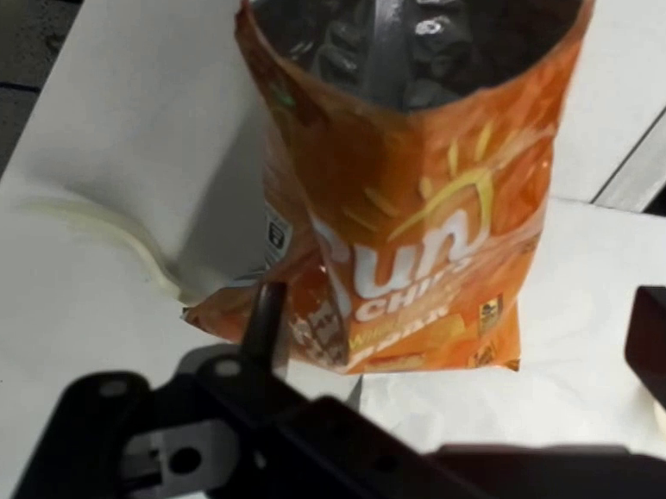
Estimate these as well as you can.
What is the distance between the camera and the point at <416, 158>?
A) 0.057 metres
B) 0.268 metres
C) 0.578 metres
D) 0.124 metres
D)
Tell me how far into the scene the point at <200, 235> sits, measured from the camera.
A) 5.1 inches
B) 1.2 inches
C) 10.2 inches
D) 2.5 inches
C)
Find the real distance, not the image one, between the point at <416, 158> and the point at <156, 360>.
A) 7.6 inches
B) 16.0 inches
A)
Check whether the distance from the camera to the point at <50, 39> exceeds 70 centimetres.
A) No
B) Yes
B)
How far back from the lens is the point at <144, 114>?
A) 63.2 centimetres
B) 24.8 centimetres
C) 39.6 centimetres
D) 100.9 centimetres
B)
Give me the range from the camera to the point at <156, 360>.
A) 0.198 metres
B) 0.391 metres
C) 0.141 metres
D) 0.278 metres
D)
